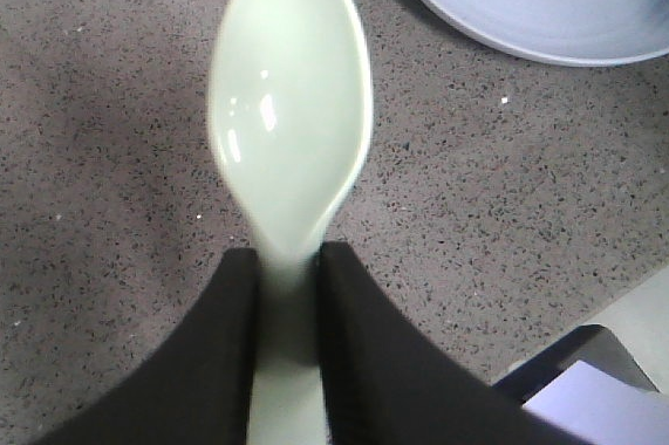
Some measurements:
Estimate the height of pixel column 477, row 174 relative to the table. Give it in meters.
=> 0.000m
